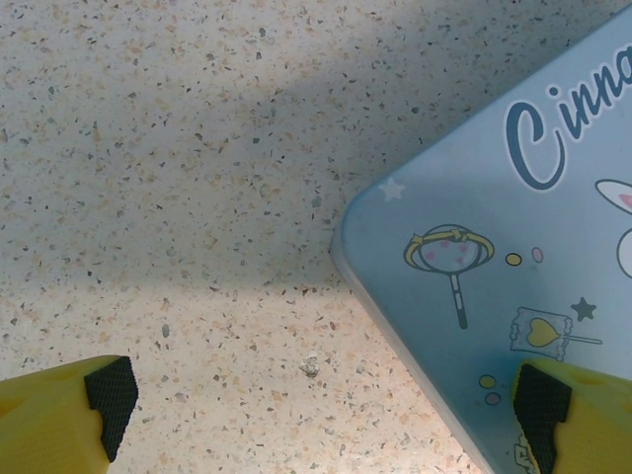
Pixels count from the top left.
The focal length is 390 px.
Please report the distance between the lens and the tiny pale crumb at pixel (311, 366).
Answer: 16.4 cm.
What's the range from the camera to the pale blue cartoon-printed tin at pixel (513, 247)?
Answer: 10.1 cm.
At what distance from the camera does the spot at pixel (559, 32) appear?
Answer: 18.3 cm.
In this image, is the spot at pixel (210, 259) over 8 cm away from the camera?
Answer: Yes.
